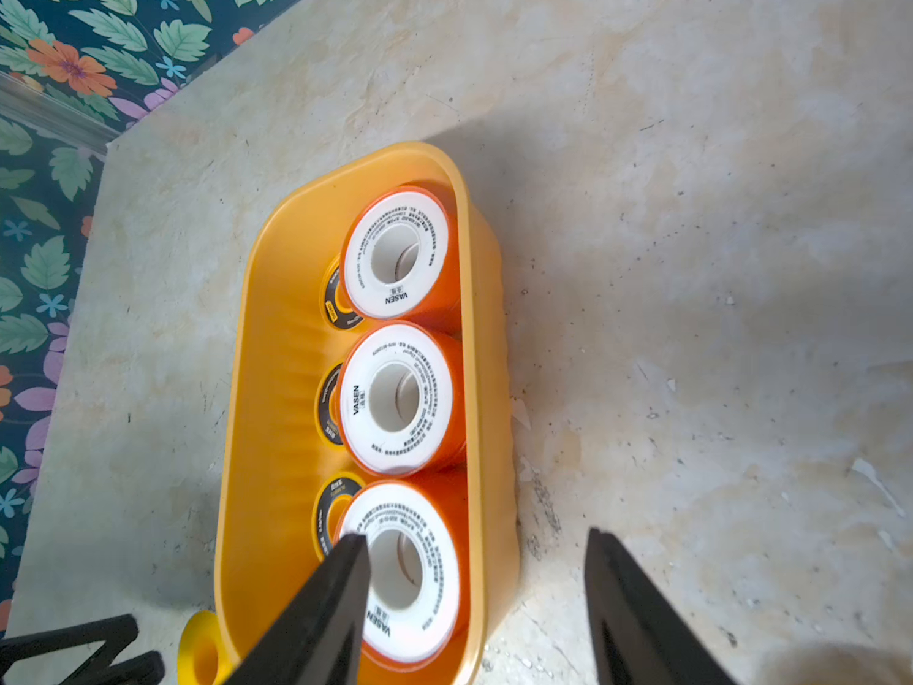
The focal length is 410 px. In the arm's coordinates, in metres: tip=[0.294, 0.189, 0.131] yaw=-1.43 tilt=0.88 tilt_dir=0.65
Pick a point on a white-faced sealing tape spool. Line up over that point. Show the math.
White-faced sealing tape spool: at (402, 405)
Where the gripper would land: (591, 501)
Error right in the image ≈ -0.076 m
Error up in the image ≈ 0.040 m
Image right, in the arm's axes = (cos(yaw), sin(yaw)) = (cos(-1.43), sin(-1.43)) = (0.140, -0.990)
Image up, in the arm's axes = (-sin(yaw), cos(yaw)) = (0.990, 0.140)
Move = error right * image right + error up * image up = -0.076 * (0.140, -0.990) + 0.040 * (0.990, 0.140) = (0.029, 0.081) m
New position = tip + move = (0.294, 0.189) + (0.029, 0.081) = (0.323, 0.270) m
Length of the move = sqrt(0.029^2 + 0.081^2) = 0.086 m
Lined up before moving (within 0.02 m)? 0.086 >= 0.02, so no
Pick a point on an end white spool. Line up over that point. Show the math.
End white spool: at (415, 589)
Where the gripper would land: (591, 501)
Error right in the image ≈ -0.064 m
Error up in the image ≈ -0.033 m
Image right, in the arm's axes = (cos(yaw), sin(yaw)) = (cos(-1.43), sin(-1.43)) = (0.140, -0.990)
Image up, in the arm's axes = (-sin(yaw), cos(yaw)) = (0.990, 0.140)
Move = error right * image right + error up * image up = -0.064 * (0.140, -0.990) + (-0.033) * (0.990, 0.140) = (-0.042, 0.059) m
New position = tip + move = (0.294, 0.189) + (-0.042, 0.059) = (0.252, 0.248) m
Length of the move = sqrt((-0.042)^2 + 0.059^2) = 0.072 m
Lined up before moving (within 0.02 m)? 0.072 >= 0.02, so no
